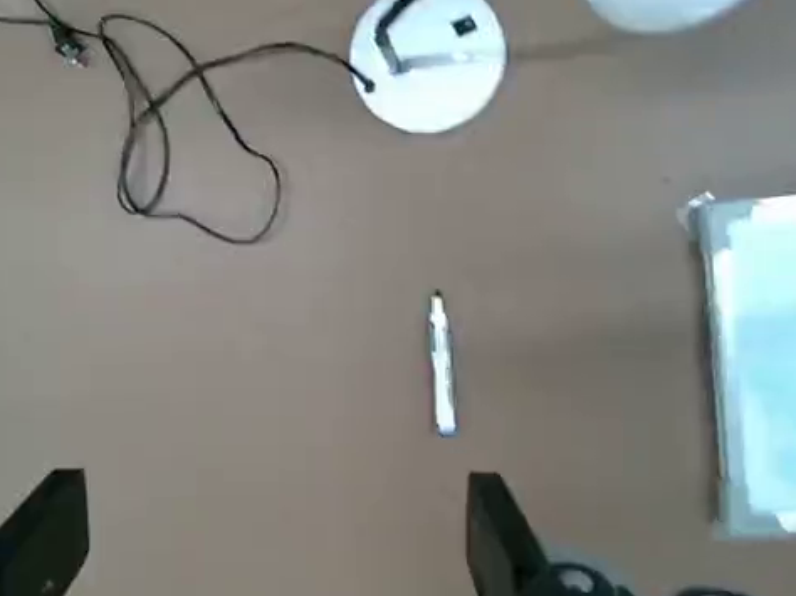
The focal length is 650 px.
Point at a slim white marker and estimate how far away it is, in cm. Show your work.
Pixel: (442, 365)
Endpoints: (437, 291), (446, 436)
Apparent size = sqrt((446 - 437)^2 + (436 - 291)^2) = 145 px
True size: about 13.6 cm
Depth = focal length * true size / apparent size = 650 * 13.6 / 145 = 61.0 cm
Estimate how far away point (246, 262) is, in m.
0.637
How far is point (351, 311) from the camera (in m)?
0.625
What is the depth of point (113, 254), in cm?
65.4
